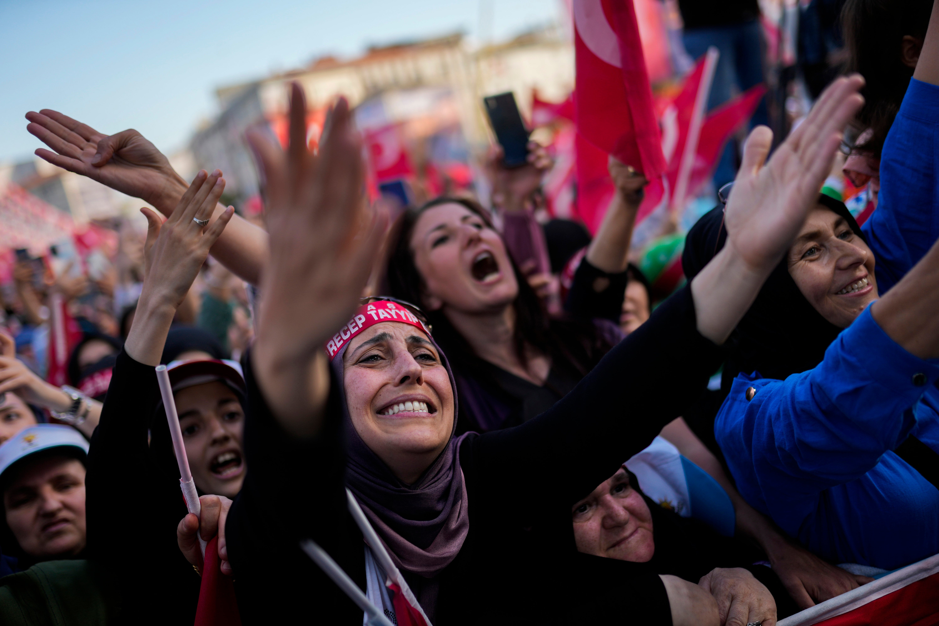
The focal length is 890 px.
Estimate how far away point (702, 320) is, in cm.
86.2
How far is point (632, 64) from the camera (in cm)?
138.3
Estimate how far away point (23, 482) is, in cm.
129.6
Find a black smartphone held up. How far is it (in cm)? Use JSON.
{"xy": [508, 128], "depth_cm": 189.5}
